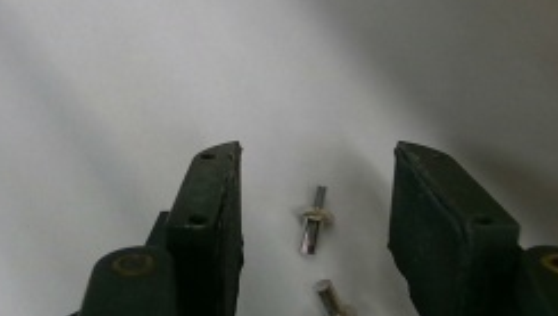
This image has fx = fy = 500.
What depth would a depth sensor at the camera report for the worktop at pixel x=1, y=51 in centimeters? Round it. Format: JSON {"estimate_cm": 14}
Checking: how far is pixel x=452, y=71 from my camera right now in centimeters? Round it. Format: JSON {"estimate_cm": 13}
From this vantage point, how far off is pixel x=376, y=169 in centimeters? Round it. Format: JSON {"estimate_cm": 13}
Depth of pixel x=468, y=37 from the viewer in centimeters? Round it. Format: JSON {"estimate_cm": 13}
